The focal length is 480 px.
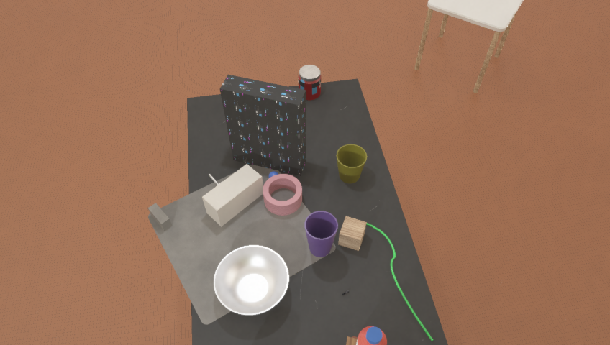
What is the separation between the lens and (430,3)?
2613mm

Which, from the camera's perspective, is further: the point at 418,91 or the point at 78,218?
the point at 418,91

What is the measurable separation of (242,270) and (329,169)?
0.40m

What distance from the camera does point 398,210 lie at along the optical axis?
1323mm

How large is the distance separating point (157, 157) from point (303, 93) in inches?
62.07

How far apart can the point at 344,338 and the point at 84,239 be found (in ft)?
5.27

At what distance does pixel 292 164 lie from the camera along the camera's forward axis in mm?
1363

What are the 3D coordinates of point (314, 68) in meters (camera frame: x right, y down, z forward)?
(0.031, -0.332, 1.533)

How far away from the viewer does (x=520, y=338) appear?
1971 millimetres

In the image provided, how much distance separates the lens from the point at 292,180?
132.3cm

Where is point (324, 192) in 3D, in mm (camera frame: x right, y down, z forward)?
(56, 56, 1360)

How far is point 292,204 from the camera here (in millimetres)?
1282

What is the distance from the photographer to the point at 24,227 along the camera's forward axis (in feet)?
7.53

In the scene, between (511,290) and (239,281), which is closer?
(239,281)

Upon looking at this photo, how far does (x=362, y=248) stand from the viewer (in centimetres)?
125.2

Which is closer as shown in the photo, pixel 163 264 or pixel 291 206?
pixel 291 206

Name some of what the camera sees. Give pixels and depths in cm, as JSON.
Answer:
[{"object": "cup", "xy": [350, 159], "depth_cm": 138.6}, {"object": "box", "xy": [265, 123], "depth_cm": 125.6}, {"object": "block", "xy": [233, 195], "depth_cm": 125.3}]

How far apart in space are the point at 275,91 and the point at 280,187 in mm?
298
